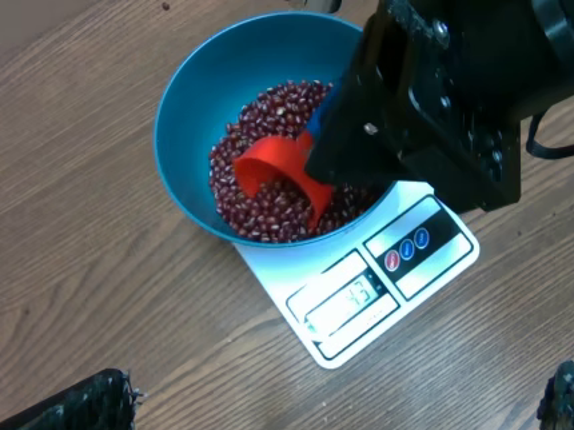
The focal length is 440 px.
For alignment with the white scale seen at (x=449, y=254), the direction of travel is right.
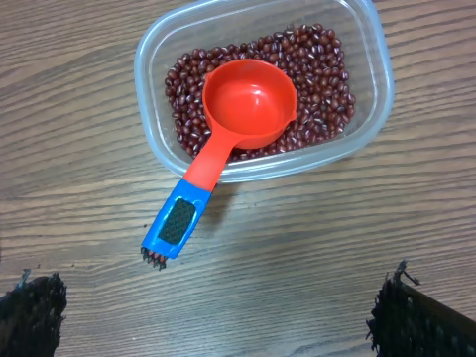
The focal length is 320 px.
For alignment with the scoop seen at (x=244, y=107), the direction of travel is right.
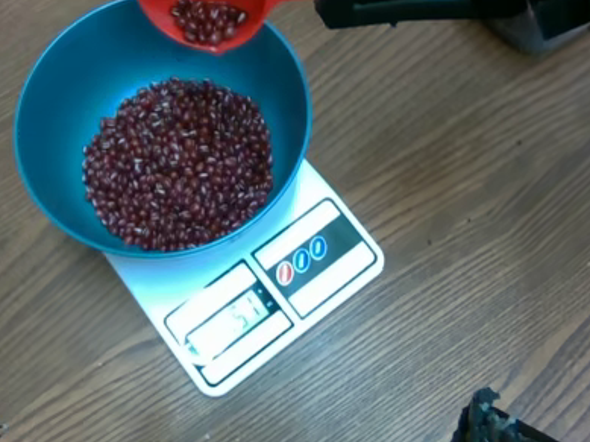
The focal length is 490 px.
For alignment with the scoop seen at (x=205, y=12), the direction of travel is left.
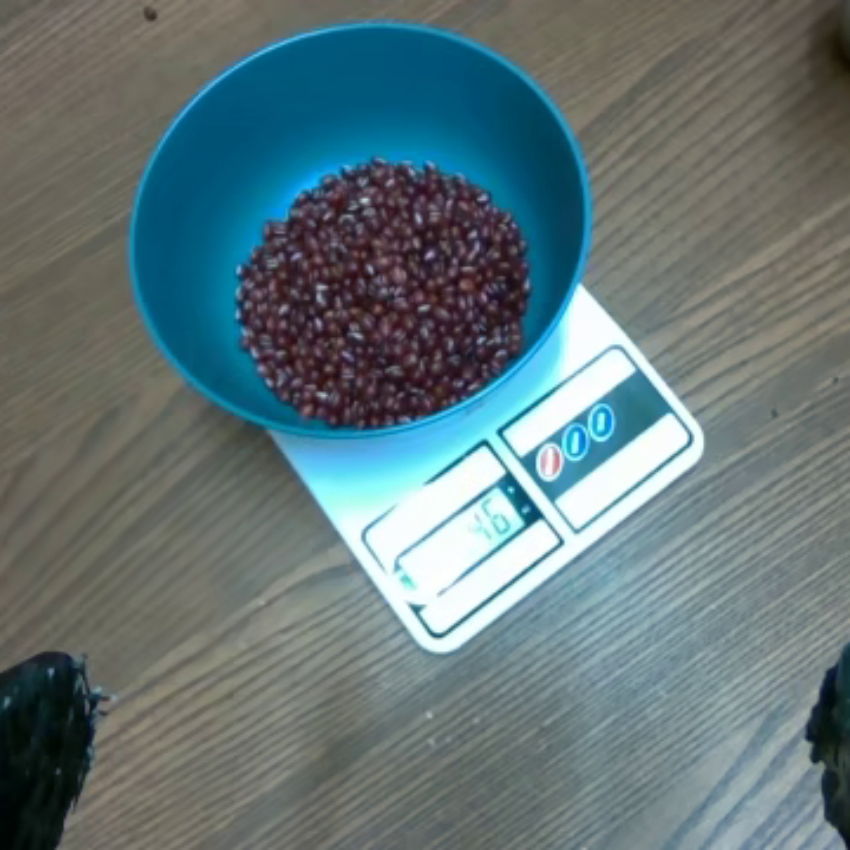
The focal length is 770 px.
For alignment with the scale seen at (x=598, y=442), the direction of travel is right.
